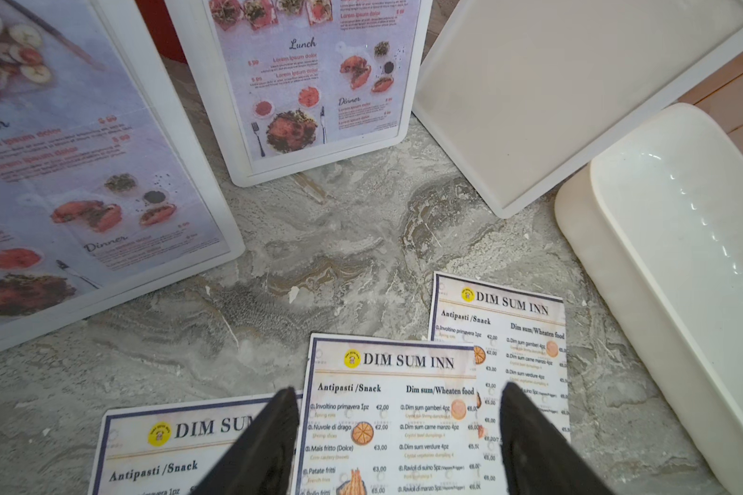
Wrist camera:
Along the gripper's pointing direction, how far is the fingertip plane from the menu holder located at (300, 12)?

Looks like 161 millimeters.

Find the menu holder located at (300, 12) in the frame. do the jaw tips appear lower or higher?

The jaw tips are lower in the frame.

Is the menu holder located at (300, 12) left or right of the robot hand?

Left.

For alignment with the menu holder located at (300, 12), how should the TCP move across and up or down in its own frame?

Move 59 millimeters to the left and 105 millimeters up.

